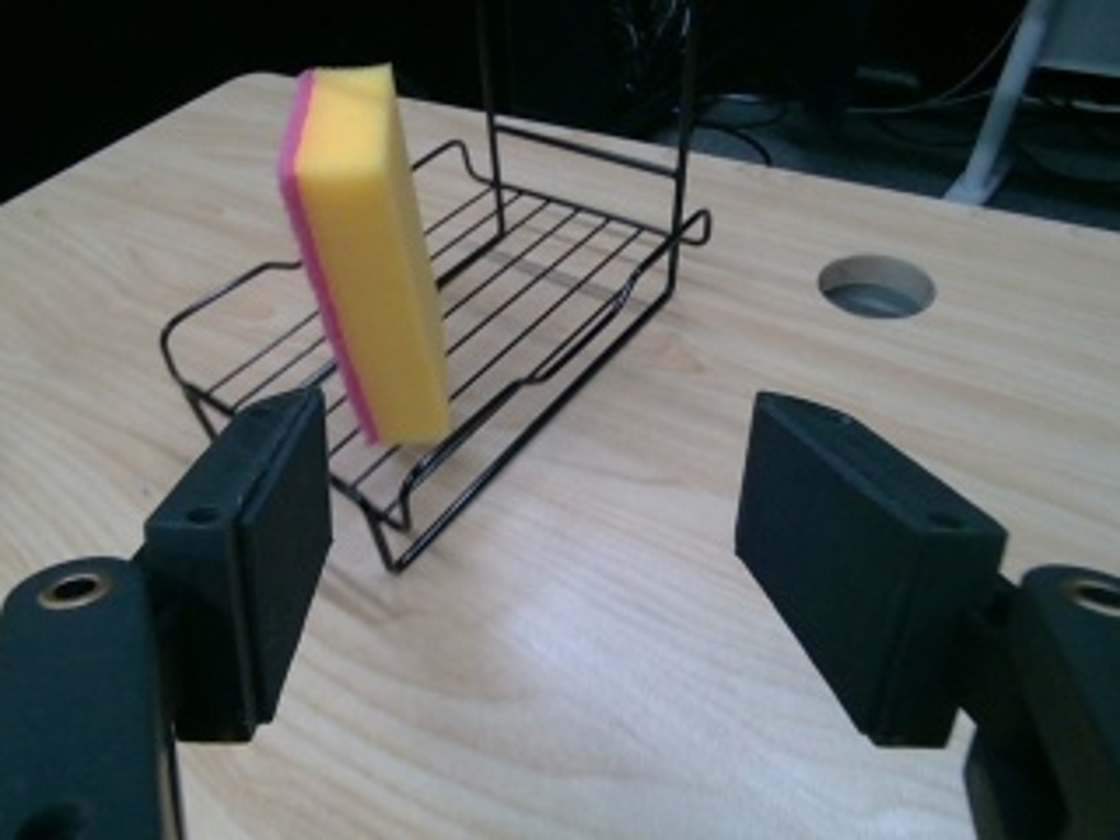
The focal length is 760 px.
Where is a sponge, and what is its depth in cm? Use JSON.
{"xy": [344, 155], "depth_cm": 20.0}
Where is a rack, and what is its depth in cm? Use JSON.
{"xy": [554, 271], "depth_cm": 39.5}
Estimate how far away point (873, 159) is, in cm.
162.4
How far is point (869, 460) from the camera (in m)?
0.084
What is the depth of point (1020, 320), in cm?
32.3
